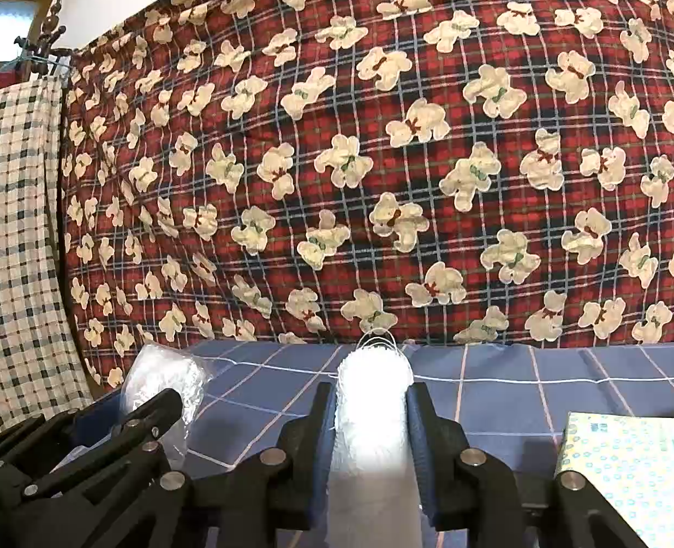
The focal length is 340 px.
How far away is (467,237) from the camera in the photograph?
38.6 cm

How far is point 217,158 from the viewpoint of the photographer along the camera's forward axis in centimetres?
47.6

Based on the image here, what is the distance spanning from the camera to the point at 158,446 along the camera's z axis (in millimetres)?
99

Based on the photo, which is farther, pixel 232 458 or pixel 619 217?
pixel 619 217

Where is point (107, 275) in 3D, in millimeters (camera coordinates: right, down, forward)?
(-548, -11, 664)

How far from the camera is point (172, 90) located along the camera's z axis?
492 millimetres

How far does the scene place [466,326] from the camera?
1.373 feet

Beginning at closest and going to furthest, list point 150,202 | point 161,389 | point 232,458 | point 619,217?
point 161,389 < point 232,458 < point 619,217 < point 150,202

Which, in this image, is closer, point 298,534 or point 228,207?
point 298,534

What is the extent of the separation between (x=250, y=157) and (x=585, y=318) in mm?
523

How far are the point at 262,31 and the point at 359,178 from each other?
1.041ft

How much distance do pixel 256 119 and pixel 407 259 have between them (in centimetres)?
29.0

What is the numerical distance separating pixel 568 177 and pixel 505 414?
11.35 inches

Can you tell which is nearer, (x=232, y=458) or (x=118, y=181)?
(x=232, y=458)

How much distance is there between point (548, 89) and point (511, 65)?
54 millimetres

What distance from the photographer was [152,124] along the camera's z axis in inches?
20.30

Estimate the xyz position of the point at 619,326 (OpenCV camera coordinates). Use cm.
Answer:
(39.6, 6.4, 34.4)

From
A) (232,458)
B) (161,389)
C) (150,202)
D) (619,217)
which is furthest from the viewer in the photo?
(150,202)

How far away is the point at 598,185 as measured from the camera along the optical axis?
1.031 ft

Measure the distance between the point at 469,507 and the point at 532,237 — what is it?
0.38 meters

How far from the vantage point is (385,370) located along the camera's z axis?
0.11m

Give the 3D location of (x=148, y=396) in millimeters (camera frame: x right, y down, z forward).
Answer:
(-109, 66, 159)

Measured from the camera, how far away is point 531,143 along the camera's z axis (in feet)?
1.08
